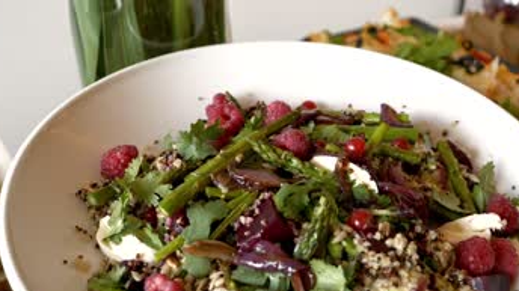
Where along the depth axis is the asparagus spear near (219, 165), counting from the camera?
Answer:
Around 705 mm
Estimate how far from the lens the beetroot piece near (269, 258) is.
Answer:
Around 640 mm
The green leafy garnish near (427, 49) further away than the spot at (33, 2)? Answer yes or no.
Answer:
No
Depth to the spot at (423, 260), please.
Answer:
Around 651 mm
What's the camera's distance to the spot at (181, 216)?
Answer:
Around 680 mm
